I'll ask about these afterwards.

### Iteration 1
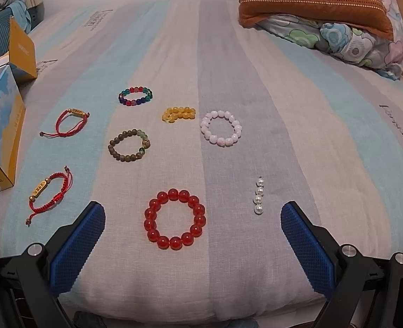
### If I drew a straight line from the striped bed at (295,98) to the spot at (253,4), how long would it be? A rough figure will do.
roughly 0.57 metres

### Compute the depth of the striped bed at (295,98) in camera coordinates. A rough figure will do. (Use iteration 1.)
Approximately 0.42 metres.


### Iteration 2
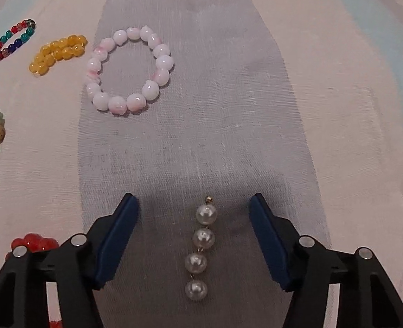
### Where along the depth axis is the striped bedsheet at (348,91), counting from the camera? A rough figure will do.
The depth is 0.14 metres.

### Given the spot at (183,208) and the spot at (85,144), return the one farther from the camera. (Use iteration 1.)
The spot at (85,144) is the more distant one.


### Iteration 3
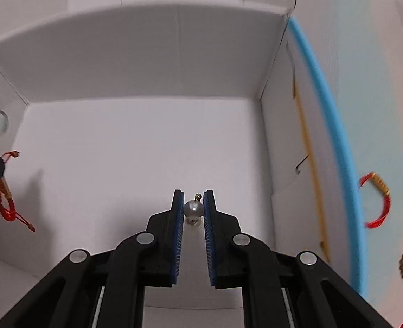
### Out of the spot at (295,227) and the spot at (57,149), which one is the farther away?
The spot at (57,149) is deeper.

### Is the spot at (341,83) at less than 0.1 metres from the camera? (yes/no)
no

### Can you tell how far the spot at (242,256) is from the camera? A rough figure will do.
Close to 0.07 metres.

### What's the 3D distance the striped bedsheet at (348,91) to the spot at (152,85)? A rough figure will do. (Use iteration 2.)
My estimate is 0.15 metres.

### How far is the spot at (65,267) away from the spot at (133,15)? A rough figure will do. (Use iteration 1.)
It comes to 1.11 metres.

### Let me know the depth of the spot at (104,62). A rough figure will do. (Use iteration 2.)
Roughly 0.14 metres.

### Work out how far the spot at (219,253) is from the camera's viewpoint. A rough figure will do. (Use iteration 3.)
0.08 metres or so.

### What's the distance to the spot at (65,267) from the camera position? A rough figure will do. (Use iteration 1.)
Close to 0.06 metres.

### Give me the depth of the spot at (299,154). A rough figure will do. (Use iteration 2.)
0.12 metres or so.

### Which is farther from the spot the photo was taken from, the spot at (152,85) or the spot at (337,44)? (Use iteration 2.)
The more distant is the spot at (337,44).

